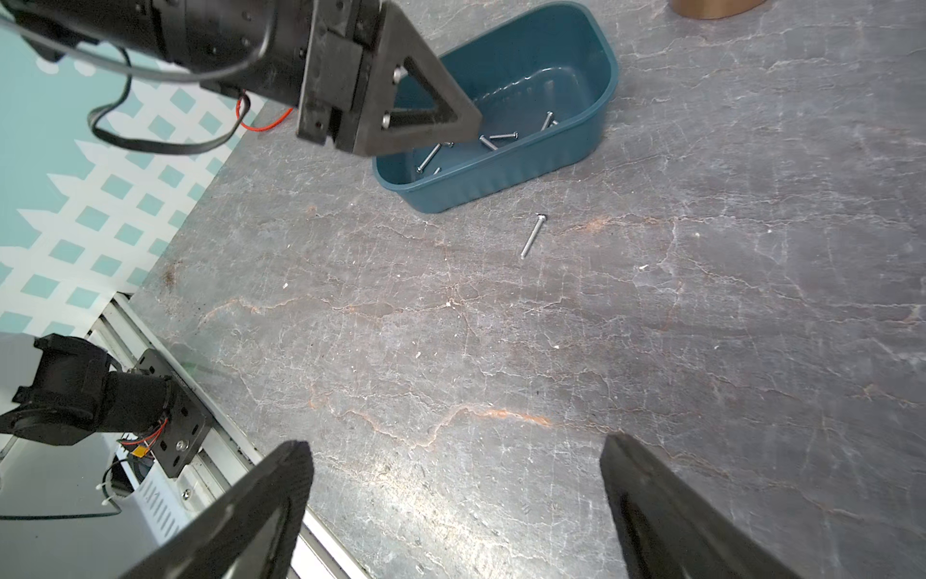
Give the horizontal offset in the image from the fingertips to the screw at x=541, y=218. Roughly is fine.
My estimate is 8cm right.

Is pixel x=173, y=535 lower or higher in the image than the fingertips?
In the image, pixel x=173, y=535 appears lower than the fingertips.

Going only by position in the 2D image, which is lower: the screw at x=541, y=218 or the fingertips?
In the 2D image, the fingertips appear lower than the screw at x=541, y=218.

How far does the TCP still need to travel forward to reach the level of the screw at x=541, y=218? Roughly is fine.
The screw at x=541, y=218 is 25cm ahead.

